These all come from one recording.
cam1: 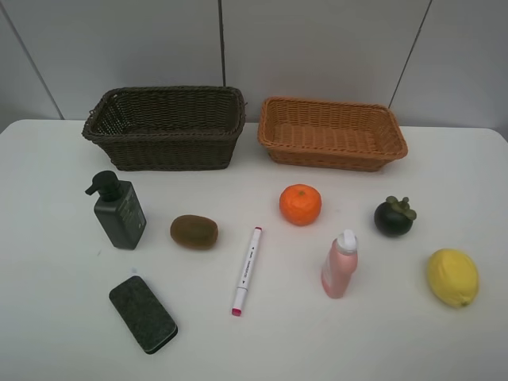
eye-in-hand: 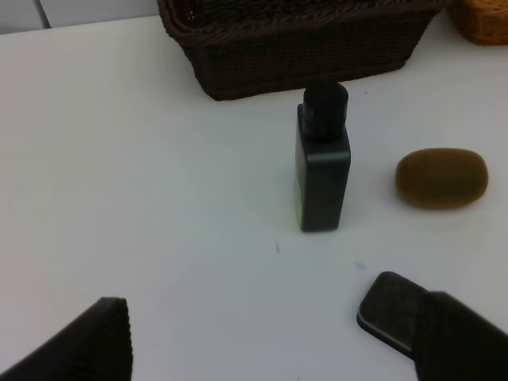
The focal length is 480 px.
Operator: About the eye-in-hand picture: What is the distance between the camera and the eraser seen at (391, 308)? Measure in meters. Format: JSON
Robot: {"value_m": 0.391}
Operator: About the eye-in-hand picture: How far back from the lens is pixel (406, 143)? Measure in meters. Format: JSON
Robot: {"value_m": 0.501}
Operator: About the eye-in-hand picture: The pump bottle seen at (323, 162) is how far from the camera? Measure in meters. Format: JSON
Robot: {"value_m": 0.369}
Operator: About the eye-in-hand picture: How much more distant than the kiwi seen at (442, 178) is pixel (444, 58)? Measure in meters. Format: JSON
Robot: {"value_m": 0.146}
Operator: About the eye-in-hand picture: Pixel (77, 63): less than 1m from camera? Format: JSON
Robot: {"value": true}
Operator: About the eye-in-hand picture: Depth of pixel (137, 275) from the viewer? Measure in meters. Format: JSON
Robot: {"value_m": 0.432}
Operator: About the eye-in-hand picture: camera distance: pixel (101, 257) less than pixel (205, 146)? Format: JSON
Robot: {"value": true}
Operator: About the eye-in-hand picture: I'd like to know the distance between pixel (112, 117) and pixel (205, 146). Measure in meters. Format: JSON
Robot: {"value_m": 0.125}
